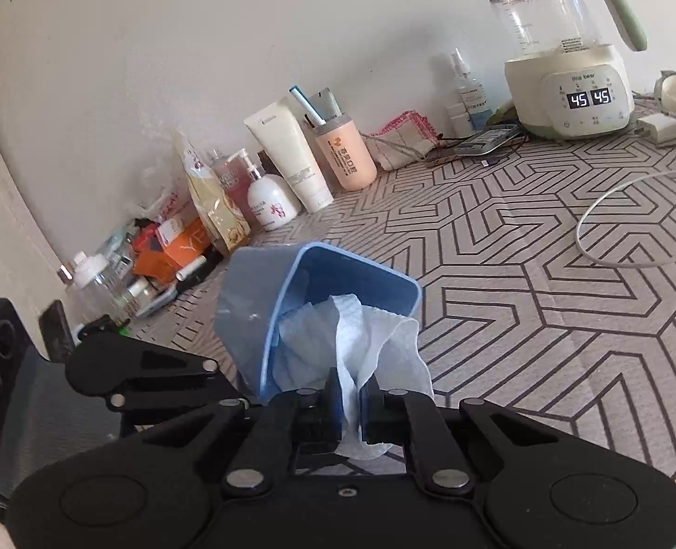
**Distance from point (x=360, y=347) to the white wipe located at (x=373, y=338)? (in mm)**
6 millimeters

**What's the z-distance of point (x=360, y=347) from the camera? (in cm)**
11.0 centimeters

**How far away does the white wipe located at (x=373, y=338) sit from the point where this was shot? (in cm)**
11.2 centimeters

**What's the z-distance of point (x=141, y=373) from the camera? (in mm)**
150 millimeters

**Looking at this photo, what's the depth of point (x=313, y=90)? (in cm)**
54.6 centimeters

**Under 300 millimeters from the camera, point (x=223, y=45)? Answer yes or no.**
no

